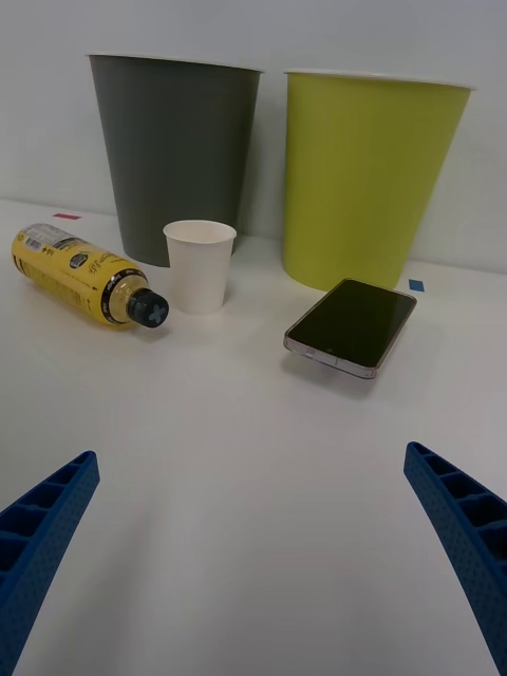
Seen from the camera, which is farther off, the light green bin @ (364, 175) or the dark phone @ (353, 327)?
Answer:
The light green bin
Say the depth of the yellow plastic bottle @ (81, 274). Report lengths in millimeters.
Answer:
378 mm
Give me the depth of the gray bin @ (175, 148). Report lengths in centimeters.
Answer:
45.6 cm
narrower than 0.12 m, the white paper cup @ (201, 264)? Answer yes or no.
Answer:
Yes
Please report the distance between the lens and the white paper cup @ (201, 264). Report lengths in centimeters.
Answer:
39.9 cm
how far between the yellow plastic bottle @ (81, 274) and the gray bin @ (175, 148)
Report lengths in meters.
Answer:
0.185 m
